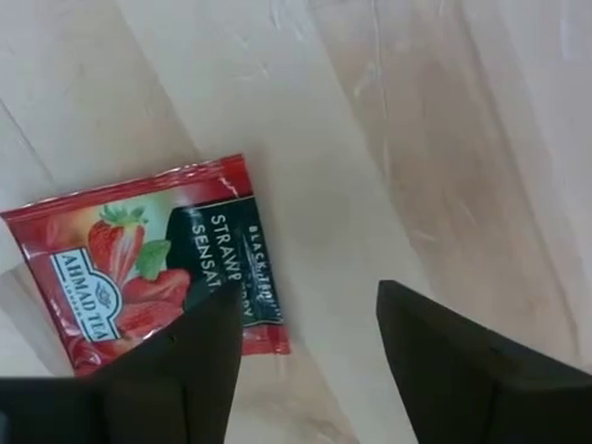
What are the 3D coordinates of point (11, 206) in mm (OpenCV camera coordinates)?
(-88, -5, 118)

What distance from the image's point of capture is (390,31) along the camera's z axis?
10.6cm

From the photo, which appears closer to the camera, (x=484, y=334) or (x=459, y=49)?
(x=484, y=334)

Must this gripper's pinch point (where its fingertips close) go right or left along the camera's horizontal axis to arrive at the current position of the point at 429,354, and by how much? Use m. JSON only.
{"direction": "right", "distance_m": 0.022}

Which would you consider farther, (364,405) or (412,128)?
(364,405)

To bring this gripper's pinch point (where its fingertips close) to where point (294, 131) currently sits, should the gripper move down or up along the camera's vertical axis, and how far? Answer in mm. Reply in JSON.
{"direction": "up", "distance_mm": 45}

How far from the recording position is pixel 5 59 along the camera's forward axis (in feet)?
0.35

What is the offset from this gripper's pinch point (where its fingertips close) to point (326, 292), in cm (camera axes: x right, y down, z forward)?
(0.6, 0.3, 1.7)

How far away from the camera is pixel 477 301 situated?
0.13 meters

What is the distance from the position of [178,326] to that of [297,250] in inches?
2.11

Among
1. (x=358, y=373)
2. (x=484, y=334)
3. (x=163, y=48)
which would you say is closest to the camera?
(x=484, y=334)

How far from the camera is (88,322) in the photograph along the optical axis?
0.408 ft

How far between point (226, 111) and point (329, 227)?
45 millimetres

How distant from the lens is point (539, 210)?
0.393ft

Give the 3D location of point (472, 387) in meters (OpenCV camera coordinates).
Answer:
(0.029, 0.027, 0.066)

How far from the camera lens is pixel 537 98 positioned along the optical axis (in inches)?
4.37

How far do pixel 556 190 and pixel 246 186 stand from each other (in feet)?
0.29

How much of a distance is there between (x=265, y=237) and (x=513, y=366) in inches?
2.92

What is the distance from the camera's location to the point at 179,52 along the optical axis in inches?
4.20

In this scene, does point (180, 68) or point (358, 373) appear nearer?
point (180, 68)

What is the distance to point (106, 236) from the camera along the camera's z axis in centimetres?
11.6

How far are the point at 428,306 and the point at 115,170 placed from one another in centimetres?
9.3

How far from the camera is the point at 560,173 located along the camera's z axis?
117 millimetres

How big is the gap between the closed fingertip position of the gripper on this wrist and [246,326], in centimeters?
2.8

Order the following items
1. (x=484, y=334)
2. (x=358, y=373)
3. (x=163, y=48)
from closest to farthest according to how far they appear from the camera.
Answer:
(x=484, y=334)
(x=163, y=48)
(x=358, y=373)

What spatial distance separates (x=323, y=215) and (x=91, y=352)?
0.09m

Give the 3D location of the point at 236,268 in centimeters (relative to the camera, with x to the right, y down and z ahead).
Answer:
(-1.8, 1.4, 11.9)
